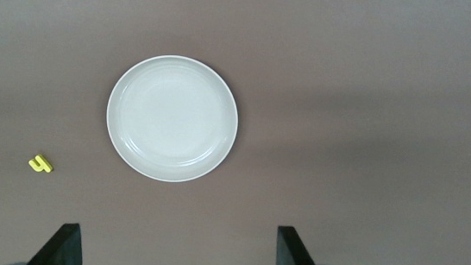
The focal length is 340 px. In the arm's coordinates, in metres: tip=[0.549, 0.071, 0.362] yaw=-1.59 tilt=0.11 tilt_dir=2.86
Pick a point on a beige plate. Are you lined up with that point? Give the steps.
Beige plate: pixel (172, 119)
Spot straight below the gripper: (201, 98)
Error right in the picture: about -0.045 m
Error up in the picture: about -0.034 m
Picture right, in the arm's axes = (cos(yaw), sin(yaw)) = (cos(-1.59), sin(-1.59)) = (-0.019, -1.000)
Picture up, in the arm's axes = (-sin(yaw), cos(yaw)) = (1.000, -0.019)
Move = error right * picture right + error up * picture up = -0.045 * (-0.019, -1.000) + (-0.034) * (1.000, -0.019) = (-0.033, 0.046) m
Goal = tip + move = (0.549, 0.071) + (-0.033, 0.046) = (0.516, 0.117) m
Length of the move = sqrt((-0.033)^2 + 0.046^2) = 0.057 m
Lined up (within 0.02 m)? 0.057 >= 0.02, so no
